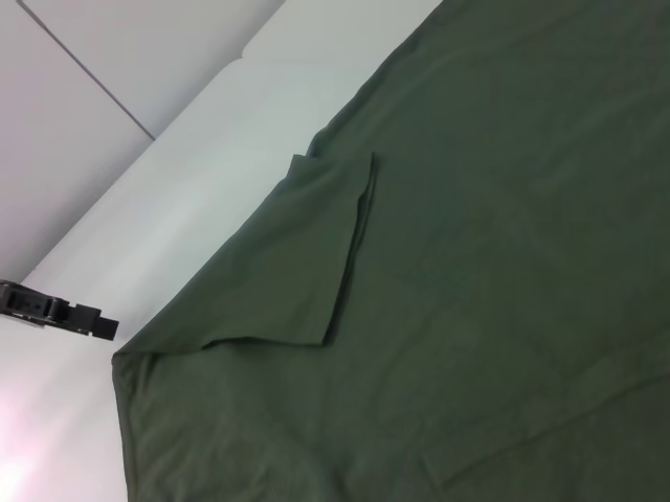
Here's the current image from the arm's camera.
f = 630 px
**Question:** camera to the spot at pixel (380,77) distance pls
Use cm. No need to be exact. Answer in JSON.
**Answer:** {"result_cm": 60}

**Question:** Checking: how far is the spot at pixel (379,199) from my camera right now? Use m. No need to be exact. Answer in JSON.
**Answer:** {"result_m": 0.49}

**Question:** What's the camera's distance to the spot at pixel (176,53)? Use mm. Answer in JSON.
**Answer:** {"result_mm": 840}

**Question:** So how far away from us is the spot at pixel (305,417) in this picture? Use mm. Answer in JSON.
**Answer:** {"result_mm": 393}

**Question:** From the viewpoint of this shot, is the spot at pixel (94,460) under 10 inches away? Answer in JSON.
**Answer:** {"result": false}

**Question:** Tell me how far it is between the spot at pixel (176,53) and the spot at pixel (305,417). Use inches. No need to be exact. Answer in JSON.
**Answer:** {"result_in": 24}

